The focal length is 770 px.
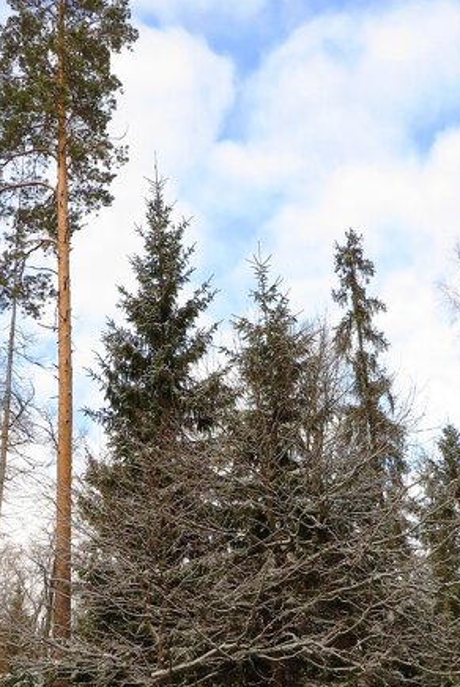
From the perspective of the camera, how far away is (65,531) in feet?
33.0

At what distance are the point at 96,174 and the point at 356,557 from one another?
8.97m

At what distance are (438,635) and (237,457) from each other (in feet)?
10.2

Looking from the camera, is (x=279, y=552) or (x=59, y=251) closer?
(x=279, y=552)

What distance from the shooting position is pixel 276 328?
404 inches

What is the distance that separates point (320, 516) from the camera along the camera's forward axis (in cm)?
889

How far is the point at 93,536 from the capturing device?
8737 mm

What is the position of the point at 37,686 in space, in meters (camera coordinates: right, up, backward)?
(-2.35, -4.18, -8.86)

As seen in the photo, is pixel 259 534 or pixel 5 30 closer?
pixel 259 534

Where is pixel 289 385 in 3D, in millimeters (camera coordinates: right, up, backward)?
(738, -539, -9751)

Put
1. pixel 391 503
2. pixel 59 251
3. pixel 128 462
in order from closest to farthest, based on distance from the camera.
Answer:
pixel 391 503, pixel 128 462, pixel 59 251

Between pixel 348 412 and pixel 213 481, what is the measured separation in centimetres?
347

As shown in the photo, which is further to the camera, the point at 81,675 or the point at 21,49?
the point at 21,49

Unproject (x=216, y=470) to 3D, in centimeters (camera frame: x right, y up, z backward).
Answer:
(-16, -153, -917)

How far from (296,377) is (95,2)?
8.80 meters

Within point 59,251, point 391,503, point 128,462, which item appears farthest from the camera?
point 59,251

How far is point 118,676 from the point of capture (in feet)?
28.6

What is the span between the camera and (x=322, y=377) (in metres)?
10.2

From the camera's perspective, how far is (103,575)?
28.9ft

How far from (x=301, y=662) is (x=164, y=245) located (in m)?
6.13

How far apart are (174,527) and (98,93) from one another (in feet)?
28.1

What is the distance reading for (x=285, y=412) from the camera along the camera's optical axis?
9.71 meters

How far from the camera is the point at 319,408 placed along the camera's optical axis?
984 centimetres
